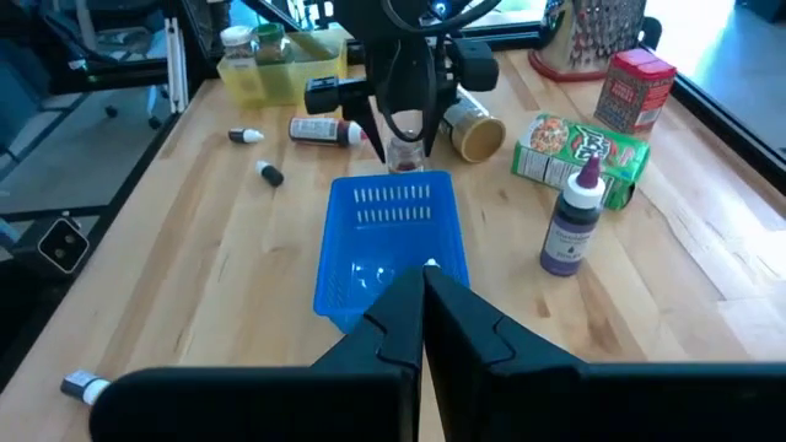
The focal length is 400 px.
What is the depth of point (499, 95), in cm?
58.9
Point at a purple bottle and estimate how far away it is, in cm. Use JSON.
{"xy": [577, 208], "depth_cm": 30.1}
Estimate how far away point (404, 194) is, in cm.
39.4
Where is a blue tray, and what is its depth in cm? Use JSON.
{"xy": [391, 222], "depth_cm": 41.3}
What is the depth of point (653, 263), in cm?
35.6
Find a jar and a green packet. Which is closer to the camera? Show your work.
Jar: pixel (274, 53), depth ~ 56.8 cm
Green packet: pixel (558, 145), depth ~ 42.3 cm
Depths: 42.3 < 56.8
Closer to the camera: green packet
